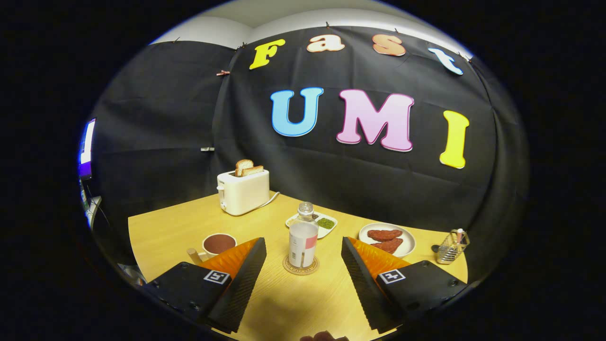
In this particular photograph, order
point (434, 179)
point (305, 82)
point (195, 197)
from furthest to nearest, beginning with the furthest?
point (195, 197)
point (305, 82)
point (434, 179)

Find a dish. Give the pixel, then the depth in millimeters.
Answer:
[326, 226], 489 millimeters

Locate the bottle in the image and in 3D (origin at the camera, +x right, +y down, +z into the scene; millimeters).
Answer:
[303, 239], at (-7, 137, 274)

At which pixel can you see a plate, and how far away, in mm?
[408,244], 371 mm

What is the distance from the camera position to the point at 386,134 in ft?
1.947

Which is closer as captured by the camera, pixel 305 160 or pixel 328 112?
pixel 328 112

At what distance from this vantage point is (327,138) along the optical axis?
28.17 inches

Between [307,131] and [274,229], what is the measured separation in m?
0.547

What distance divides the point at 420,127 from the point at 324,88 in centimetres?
51.3

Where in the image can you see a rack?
[452,247]

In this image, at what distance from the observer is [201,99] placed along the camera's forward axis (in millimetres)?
873

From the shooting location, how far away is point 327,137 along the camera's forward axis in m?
0.714

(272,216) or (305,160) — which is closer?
(272,216)

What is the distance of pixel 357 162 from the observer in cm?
67.5

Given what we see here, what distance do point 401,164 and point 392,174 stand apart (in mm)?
68

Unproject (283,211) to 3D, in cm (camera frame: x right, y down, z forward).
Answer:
(-9.6, 16.7, 63.3)

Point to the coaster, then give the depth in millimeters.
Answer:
(302, 272), 298 millimeters

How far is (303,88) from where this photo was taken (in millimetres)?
713

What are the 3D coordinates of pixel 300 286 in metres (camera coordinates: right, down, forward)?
(-0.014, 0.273, 0.254)

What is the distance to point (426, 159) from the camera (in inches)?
20.92

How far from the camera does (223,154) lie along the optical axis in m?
1.065

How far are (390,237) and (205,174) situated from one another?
130.6 cm

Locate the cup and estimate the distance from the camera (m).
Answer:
[218, 244], 0.296 m
